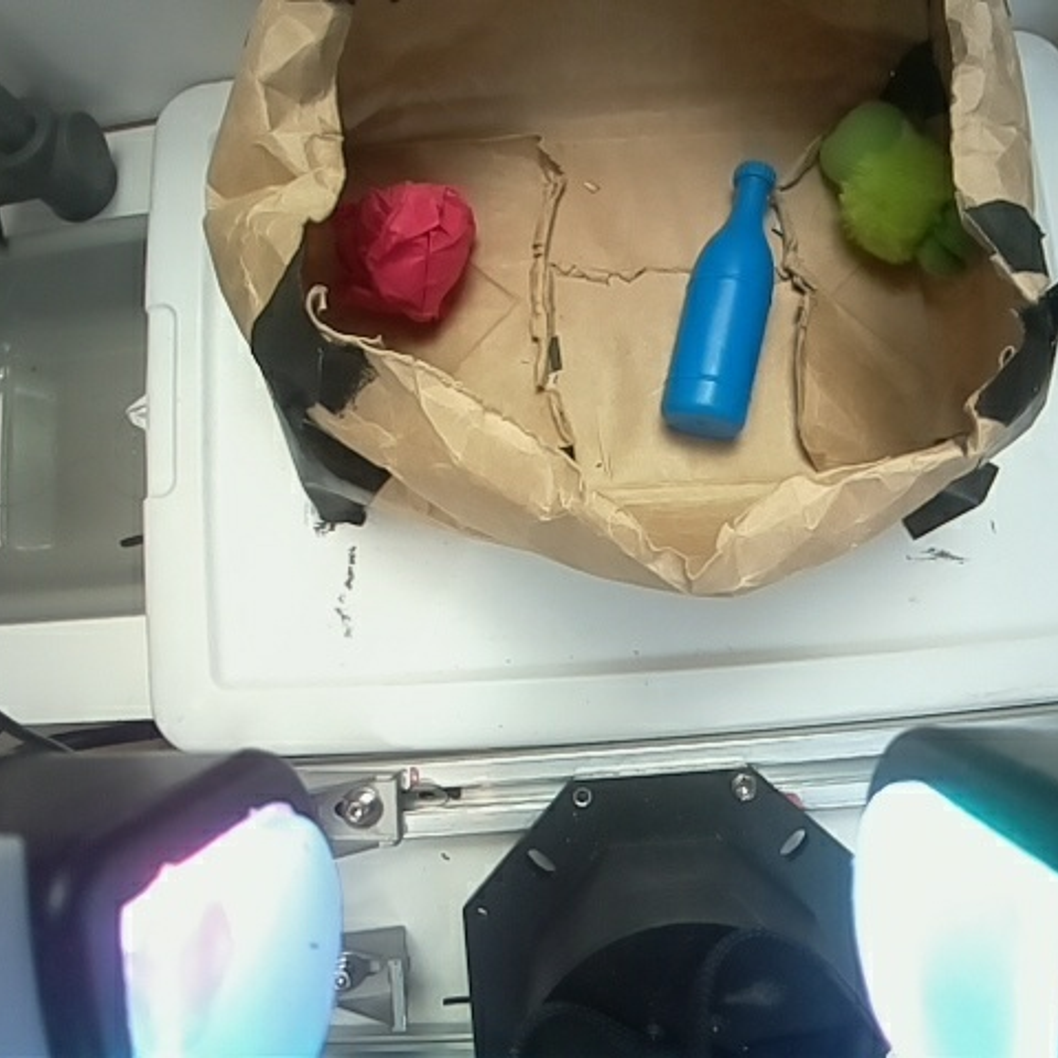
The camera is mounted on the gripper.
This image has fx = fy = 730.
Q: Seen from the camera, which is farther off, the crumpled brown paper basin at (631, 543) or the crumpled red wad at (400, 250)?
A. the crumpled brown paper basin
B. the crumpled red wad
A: B
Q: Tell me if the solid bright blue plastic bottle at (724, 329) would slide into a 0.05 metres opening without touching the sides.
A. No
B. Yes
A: B
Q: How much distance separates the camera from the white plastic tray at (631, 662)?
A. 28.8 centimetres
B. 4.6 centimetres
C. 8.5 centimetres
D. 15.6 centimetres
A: A
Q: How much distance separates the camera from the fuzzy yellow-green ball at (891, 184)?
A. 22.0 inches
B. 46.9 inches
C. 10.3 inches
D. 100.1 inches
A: C
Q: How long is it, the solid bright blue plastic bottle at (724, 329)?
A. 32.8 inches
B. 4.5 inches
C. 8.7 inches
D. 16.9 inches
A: B
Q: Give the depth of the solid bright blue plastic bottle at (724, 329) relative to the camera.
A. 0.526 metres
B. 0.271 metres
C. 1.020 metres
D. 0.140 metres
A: B
